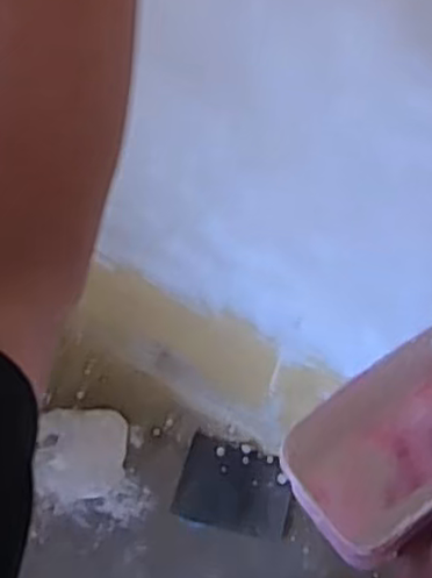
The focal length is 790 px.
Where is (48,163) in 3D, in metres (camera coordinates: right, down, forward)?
(-0.068, -0.051, 0.323)

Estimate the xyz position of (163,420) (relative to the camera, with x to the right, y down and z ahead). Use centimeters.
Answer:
(-10.6, 26.7, 166.8)

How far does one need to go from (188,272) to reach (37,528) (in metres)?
0.771

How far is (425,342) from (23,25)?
1.495 ft

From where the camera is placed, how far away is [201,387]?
1642 millimetres

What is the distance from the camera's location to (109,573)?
157.7cm

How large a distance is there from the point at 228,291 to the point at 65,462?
708 millimetres

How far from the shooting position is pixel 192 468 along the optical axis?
5.370 feet

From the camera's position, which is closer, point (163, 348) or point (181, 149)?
point (181, 149)

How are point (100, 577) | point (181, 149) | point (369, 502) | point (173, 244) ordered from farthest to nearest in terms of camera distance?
point (100, 577) → point (173, 244) → point (181, 149) → point (369, 502)

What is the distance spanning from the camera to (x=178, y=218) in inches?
39.12

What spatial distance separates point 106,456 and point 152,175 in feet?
2.783

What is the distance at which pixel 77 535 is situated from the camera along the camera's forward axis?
1599 mm

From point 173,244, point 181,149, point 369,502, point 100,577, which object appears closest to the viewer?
point 369,502

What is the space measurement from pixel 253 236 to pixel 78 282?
56.7 cm

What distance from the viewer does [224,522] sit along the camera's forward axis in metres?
1.582

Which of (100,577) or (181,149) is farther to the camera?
(100,577)

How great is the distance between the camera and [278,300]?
102.8 cm

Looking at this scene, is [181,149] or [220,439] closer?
[181,149]

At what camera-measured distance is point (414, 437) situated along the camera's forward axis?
684 mm

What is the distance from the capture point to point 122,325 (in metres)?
1.658

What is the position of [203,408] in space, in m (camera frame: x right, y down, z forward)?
(-0.023, 0.242, 1.650)

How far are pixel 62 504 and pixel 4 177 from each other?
4.558ft
